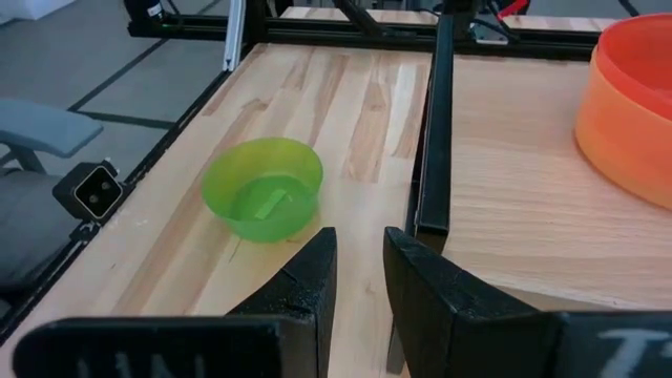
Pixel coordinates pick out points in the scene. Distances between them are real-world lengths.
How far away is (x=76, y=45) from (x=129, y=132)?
165.9cm

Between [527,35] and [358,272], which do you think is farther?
[527,35]

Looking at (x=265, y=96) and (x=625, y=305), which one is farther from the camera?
(x=265, y=96)

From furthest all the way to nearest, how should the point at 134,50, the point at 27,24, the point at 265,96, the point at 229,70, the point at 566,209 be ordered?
the point at 27,24 → the point at 134,50 → the point at 229,70 → the point at 265,96 → the point at 566,209

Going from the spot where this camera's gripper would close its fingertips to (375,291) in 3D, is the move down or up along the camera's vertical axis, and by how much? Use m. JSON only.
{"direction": "down", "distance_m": 0.070}

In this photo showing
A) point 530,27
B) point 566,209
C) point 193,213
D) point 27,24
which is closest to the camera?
point 566,209

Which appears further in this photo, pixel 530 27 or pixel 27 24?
pixel 27 24

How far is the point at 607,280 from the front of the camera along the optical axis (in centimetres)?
13.9

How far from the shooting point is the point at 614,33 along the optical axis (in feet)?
0.58

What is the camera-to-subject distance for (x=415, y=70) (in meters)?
0.56

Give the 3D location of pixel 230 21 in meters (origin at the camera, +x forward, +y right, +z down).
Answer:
(0.593, -0.180, -0.295)

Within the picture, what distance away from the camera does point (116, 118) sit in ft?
6.86

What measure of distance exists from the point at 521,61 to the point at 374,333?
0.52 meters

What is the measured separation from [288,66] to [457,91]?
1.356 ft

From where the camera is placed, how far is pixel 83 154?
1.86 metres

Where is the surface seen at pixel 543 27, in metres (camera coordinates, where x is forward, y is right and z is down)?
(0.644, 0.399, -0.309)

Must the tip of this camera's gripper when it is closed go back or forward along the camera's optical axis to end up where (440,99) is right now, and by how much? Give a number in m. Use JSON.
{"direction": "forward", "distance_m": 0.067}

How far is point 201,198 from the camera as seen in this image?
15.08 inches

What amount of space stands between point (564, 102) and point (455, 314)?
22.5 centimetres

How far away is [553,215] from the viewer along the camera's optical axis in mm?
163

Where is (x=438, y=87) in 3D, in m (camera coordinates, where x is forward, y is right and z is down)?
(0.184, 0.056, -0.055)

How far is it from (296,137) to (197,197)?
0.484ft

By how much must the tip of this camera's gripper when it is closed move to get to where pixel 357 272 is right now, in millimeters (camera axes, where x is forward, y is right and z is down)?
(204, 11, 57)

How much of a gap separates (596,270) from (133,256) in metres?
0.36

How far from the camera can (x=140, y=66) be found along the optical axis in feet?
8.41

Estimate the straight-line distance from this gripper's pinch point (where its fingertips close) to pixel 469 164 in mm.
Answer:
108

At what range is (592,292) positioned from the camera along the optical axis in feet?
0.45
